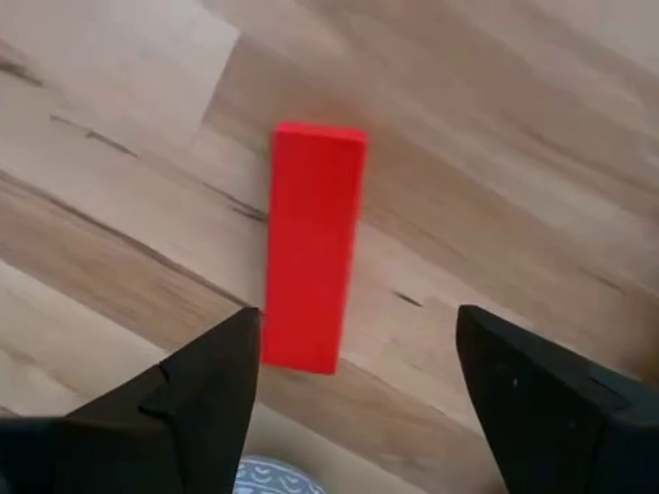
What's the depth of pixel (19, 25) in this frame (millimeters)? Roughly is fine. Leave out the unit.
148
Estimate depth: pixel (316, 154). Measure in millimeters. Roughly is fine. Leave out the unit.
137
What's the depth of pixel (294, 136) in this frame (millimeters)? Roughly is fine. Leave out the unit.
135
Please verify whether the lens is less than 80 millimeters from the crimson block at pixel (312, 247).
No
